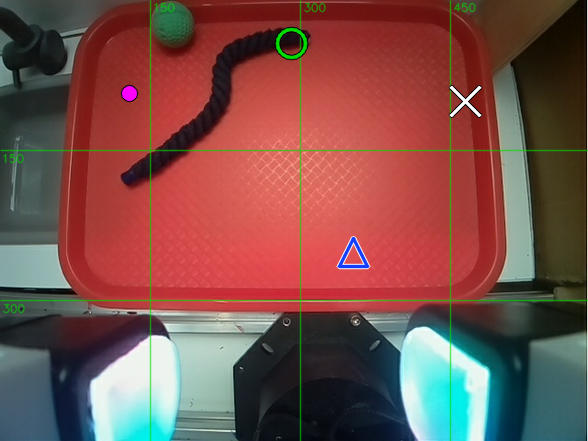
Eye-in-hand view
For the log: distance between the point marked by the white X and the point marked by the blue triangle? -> 7.6 in
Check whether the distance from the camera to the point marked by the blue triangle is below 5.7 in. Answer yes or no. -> no
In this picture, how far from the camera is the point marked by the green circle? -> 11.7 in
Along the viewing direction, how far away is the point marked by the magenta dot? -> 11.7 in
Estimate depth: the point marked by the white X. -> 11.7 in
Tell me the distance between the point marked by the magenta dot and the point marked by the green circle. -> 6.7 in
